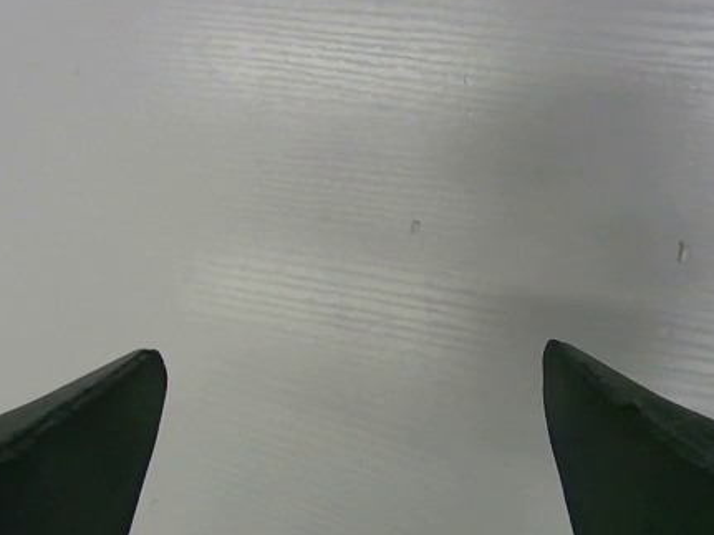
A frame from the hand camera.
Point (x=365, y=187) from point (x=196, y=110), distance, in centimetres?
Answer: 7.9cm
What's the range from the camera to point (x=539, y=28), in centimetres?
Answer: 20.9cm
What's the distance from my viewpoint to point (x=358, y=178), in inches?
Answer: 9.7in
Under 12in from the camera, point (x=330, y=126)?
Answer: Yes
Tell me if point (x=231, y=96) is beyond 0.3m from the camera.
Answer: No
